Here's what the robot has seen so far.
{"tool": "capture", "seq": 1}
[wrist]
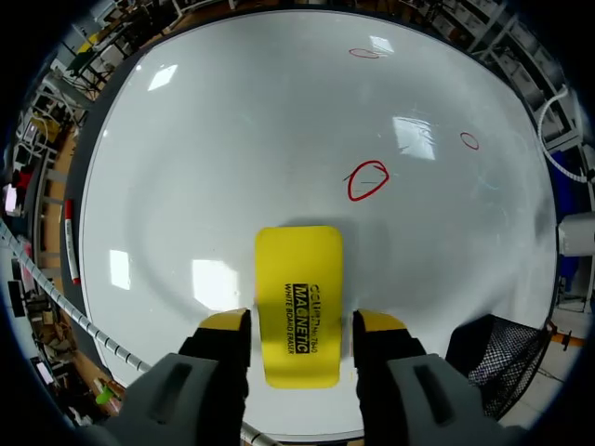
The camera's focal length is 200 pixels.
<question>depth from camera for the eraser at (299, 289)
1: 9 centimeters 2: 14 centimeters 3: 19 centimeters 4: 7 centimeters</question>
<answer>1</answer>
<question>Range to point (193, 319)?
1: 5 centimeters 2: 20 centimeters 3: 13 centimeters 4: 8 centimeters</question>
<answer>3</answer>
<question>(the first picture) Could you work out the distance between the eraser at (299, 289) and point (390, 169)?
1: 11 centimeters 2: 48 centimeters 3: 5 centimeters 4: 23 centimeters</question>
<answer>1</answer>
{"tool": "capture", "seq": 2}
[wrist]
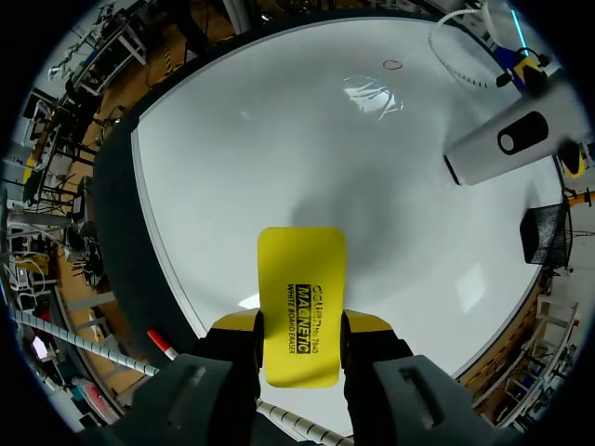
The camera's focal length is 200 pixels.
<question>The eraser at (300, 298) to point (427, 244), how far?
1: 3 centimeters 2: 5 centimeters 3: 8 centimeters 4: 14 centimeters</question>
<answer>4</answer>
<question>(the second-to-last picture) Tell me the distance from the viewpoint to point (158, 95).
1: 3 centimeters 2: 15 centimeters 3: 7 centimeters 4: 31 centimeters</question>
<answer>2</answer>
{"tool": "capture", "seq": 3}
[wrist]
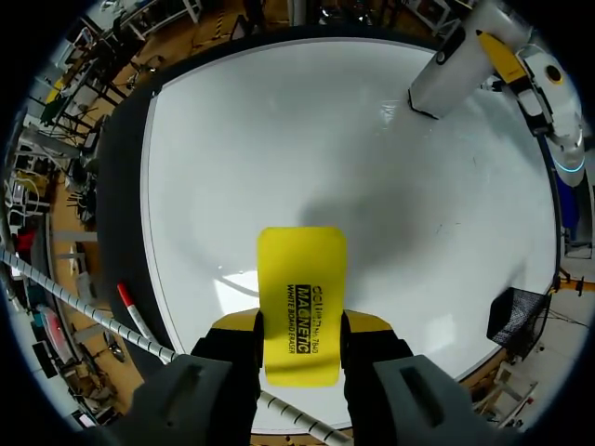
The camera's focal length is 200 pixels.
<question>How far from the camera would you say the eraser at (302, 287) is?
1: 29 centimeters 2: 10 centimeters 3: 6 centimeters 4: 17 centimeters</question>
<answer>2</answer>
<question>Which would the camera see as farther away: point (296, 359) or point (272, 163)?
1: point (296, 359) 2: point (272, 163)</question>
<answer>2</answer>
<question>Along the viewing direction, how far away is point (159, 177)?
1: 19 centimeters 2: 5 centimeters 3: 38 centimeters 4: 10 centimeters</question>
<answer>1</answer>
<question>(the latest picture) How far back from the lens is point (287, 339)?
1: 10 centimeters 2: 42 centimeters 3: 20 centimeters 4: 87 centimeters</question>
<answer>1</answer>
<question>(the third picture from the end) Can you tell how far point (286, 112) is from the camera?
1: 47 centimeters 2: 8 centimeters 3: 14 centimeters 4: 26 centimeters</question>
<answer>3</answer>
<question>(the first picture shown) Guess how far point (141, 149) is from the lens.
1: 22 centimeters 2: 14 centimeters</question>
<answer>2</answer>
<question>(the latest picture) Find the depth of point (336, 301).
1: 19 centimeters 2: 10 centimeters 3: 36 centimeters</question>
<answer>2</answer>
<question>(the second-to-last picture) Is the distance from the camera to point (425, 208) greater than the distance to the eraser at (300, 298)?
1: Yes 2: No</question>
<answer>1</answer>
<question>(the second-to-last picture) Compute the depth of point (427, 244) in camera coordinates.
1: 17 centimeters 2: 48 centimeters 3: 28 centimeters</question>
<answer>1</answer>
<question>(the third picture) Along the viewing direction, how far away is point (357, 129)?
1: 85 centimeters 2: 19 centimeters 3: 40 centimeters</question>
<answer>2</answer>
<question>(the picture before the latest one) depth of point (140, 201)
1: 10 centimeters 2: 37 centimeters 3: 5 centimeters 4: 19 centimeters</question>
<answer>4</answer>
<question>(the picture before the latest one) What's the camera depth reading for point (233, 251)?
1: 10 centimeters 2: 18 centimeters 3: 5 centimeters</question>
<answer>2</answer>
